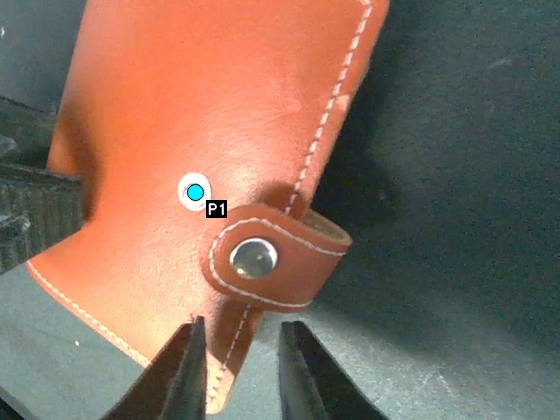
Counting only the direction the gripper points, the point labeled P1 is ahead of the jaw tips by 1.5 centimeters.
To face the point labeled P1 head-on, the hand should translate 1.1 centimeters to the left and 3.1 centimeters up.
